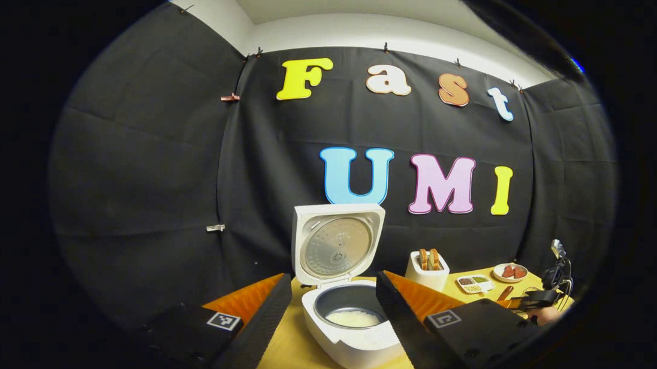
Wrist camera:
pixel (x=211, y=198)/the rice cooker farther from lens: Pixel (x=211, y=198).
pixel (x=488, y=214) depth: 74.8 cm.
